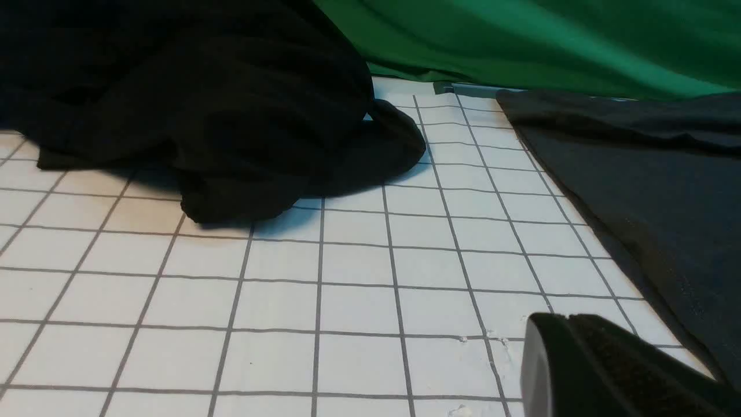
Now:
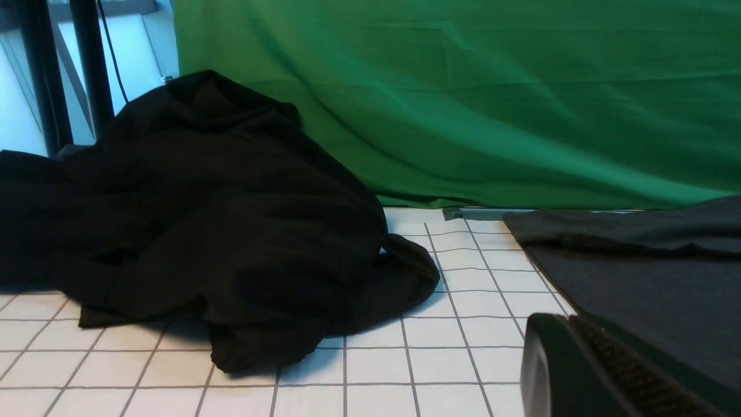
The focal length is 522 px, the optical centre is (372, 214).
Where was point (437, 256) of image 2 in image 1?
[424, 128]
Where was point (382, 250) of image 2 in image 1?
[367, 116]
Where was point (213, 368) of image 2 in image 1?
[183, 218]
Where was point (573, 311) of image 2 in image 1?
[559, 192]
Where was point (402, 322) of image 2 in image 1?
[383, 189]
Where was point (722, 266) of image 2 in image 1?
[711, 159]
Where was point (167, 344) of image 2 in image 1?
[134, 192]
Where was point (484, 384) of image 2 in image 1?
[462, 252]
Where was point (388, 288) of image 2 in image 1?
[371, 153]
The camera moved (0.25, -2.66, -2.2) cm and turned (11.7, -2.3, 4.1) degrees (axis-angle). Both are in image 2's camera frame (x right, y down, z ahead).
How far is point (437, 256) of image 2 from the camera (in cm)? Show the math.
Match in image 1: (424, 128)
Lens distortion: small
Corrected for the turn = (424, 128) rotated by (-11.7, 2.3, -4.1) degrees = (442, 231)
Parallax in y = 231 − 256 = -25 px
Pixels from centre = 231 − 214 = 17 px
Depth = (focal length × move down − pixels from centre × move ahead) / parallax = (522 × (-2.66) − 17 × (-2.2)) / (-25) = (-1388.52 − (-37.4)) / (-25) = -1351.12 / (-25) = 54.0 cm
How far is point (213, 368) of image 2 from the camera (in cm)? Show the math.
Match in image 1: (183, 218)
Lens distortion: small
Corrected for the turn = (183, 218) rotated by (-11.7, 2.3, -4.1) degrees = (207, 338)
Parallax in y = 338 − 368 = -30 px
Pixels from centre = 338 − 214 = 124 px
Depth = (focal length × move down − pixels from centre × move ahead) / parallax = (522 × (-2.66) − 124 × (-2.2)) / (-30) = (-1388.52 − (-272.8)) / (-30) = -1115.72 / (-30) = 37.2 cm
